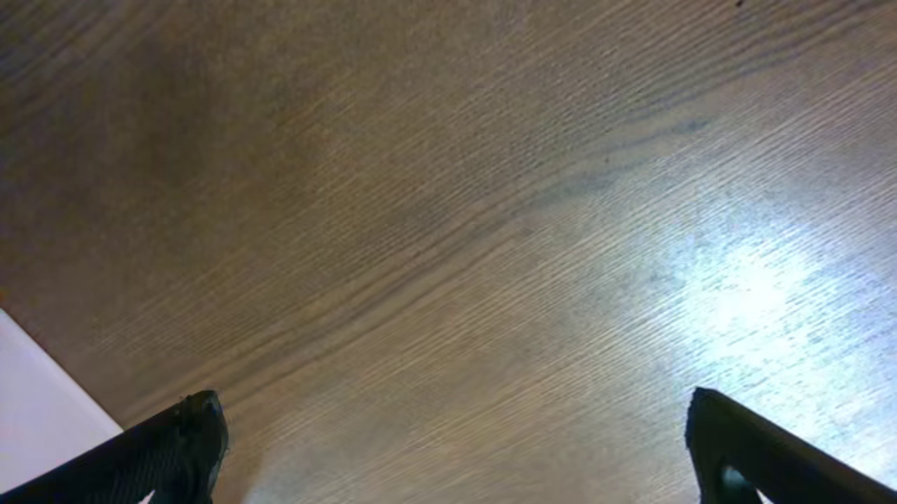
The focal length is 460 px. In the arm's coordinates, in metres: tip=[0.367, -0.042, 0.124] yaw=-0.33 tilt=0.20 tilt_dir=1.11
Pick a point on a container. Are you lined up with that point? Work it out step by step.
Container: at (42, 398)
Spot straight below the gripper: (439, 259)
Gap right in the image ≈ -0.207 m
Gap up in the image ≈ -0.074 m
Image right, in the arm's axes = (cos(yaw), sin(yaw)) = (cos(-0.33), sin(-0.33)) = (0.946, -0.324)
Image up, in the arm's axes = (-sin(yaw), cos(yaw)) = (0.324, 0.946)
Move = gap right × image right + gap up × image up = -0.207 × (0.946, -0.324) + (-0.074) × (0.324, 0.946) = (-0.220, -0.003) m
Target = tip + move = (0.367, -0.042) + (-0.220, -0.003) = (0.147, -0.045) m
Length of the move = √((-0.220)² + (-0.003)²) = 0.220 m
Lined up (within 0.02 m)? 0.220 ≥ 0.02, so no
